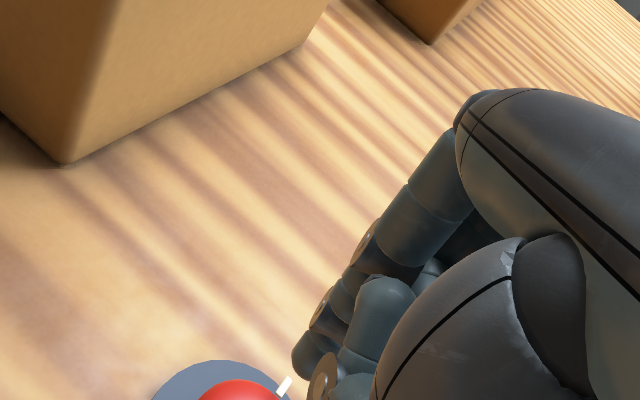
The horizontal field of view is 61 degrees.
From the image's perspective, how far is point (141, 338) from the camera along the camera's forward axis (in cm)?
29.9

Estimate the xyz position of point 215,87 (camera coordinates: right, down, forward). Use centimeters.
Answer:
(-8.6, -9.2, 44.9)

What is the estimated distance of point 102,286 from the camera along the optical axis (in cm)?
30.6

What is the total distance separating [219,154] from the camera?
0.417 meters

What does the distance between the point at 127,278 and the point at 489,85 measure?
620 millimetres

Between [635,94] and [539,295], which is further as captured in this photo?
[635,94]

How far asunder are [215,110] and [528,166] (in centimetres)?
37.2

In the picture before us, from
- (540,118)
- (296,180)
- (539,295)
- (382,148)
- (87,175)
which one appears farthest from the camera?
(382,148)

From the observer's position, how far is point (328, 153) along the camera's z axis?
0.488 m

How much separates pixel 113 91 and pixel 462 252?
0.750ft

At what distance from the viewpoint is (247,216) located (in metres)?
0.393

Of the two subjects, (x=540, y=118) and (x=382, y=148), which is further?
(x=382, y=148)

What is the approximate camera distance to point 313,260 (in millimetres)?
400

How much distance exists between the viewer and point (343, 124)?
0.528 meters

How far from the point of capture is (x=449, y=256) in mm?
180

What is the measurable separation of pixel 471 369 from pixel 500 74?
815 mm

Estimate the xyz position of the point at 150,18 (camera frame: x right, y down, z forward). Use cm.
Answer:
(-9.0, -9.6, 28.9)

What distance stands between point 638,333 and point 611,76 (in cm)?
127.2

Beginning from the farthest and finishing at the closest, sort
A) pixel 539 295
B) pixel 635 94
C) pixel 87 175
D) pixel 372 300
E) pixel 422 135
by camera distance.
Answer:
pixel 635 94, pixel 422 135, pixel 87 175, pixel 372 300, pixel 539 295

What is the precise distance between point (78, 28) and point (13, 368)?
0.167 meters

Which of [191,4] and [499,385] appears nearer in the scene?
[499,385]

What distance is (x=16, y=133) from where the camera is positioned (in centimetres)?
33.7

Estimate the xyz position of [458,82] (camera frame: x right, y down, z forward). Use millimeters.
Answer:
(185, -157, 731)
